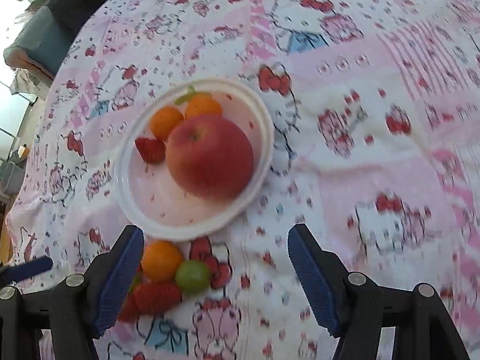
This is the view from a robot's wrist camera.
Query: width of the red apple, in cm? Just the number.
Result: 8.2
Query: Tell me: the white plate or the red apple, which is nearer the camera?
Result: red apple
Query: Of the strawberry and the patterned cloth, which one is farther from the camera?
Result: strawberry
